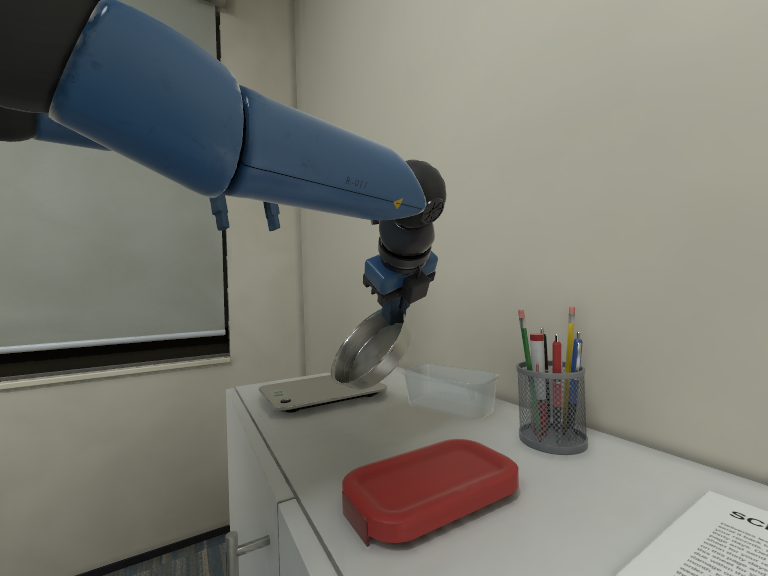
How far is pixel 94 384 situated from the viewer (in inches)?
50.67

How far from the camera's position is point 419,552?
0.894ft

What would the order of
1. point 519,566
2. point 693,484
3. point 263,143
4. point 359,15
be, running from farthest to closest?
point 359,15, point 693,484, point 519,566, point 263,143

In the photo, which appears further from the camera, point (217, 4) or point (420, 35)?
point (217, 4)

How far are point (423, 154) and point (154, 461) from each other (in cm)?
150.9

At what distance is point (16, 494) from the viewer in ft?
3.867

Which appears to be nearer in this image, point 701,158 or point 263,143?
point 263,143

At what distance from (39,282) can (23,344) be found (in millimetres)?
215

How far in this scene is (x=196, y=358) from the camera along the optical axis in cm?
147.9

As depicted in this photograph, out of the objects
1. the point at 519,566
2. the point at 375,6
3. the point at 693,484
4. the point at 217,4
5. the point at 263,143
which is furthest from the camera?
the point at 217,4

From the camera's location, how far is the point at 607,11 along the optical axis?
46.4 centimetres

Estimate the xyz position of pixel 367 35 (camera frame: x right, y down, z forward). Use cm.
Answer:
(-4.9, -75.8, 104.9)

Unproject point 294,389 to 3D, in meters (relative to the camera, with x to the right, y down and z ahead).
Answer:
(-0.175, 0.199, 0.685)

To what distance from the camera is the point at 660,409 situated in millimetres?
423

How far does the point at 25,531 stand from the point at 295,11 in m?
2.344

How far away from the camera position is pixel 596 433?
18.82 inches

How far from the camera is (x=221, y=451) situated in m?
1.490

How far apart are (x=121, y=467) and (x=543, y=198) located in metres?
1.675

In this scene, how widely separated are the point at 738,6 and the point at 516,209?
0.316 meters

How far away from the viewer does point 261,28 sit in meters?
1.617

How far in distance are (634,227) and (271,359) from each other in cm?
148.3

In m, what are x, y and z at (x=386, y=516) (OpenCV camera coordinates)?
(0.002, 0.180, 0.276)

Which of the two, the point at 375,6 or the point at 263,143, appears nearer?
the point at 263,143
